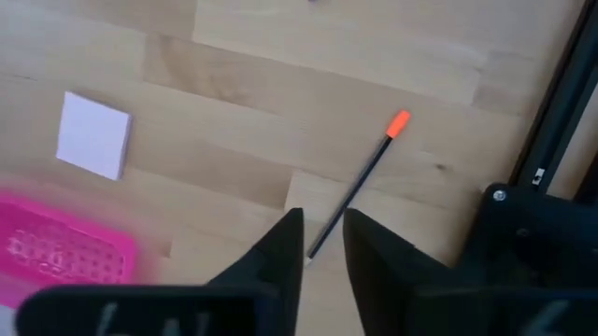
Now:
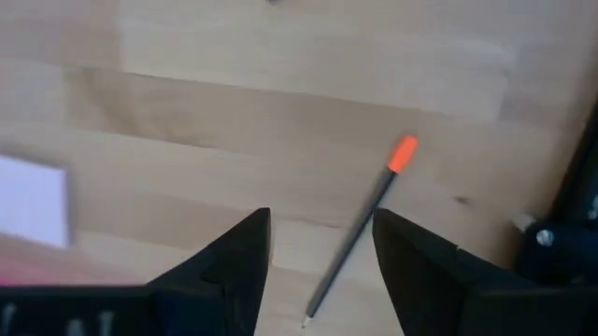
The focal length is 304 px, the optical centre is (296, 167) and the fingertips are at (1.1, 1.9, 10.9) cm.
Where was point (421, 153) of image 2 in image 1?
[412, 125]
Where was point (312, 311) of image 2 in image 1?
[312, 253]
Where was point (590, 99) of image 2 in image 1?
[541, 96]
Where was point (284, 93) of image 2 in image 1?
[314, 70]
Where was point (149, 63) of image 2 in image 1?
[214, 36]
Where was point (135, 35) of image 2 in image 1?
[208, 15]
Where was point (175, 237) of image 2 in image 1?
[208, 180]
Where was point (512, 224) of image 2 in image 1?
[477, 189]
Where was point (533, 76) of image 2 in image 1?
[500, 74]
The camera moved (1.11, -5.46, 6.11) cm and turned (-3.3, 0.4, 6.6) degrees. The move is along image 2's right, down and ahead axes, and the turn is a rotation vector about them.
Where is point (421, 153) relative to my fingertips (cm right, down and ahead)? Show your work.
Match in image 1: (412, 125)
Lens distortion: small
Without the rotation = (412, 125) rotated by (3.3, -0.4, -6.6) degrees = (404, 94)
Parallax in y = 94 - 153 = -59 px
Pixels from centre = 94 - 167 = -73 px
Depth = (focal length * move down - pixels from centre * move ahead) / parallax = (304 * (-5.46) - (-73) * 6.11) / (-59) = (-1659.84 - (-446.03)) / (-59) = -1213.81 / (-59) = 20.6 cm
Right of the camera = (x - centre x) * depth / focal length = (421 - 296) * 20.6 / 304 = 8.5 cm
Down from the camera = (y - centre y) * depth / focal length = (153 - 167) * 20.6 / 304 = -0.9 cm
From the fingertips = (right, down, depth) - fingertips = (8.5, -0.9, 20.6) - (1.1, 1.9, 10.9) = (7.4, -2.8, 9.7) cm
Is that point where the fingertips would close? no
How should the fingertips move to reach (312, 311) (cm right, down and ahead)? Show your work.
Match in image 1: (312, 253)
Lens distortion: small
Without the rotation = (312, 253) rotated by (3.3, -0.4, -6.6) degrees = (318, 232)
Parallax in y = 232 - 311 = -79 px
Pixels from centre = 232 - 167 = 65 px
Depth = (focal length * move down - pixels from centre * move ahead) / parallax = (304 * (-5.46) - 65 * 6.11) / (-79) = (-1659.84 - 397.15) / (-79) = -2056.99 / (-79) = 26.0 cm
Right of the camera = (x - centre x) * depth / focal length = (312 - 296) * 26.0 / 304 = 1.4 cm
Down from the camera = (y - centre y) * depth / focal length = (311 - 167) * 26.0 / 304 = 12.3 cm
From the fingertips = (right, down, depth) - fingertips = (1.4, 12.3, 26.0) - (1.1, 1.9, 10.9) = (0.3, 10.4, 15.1) cm
Is that point where the fingertips would close? no
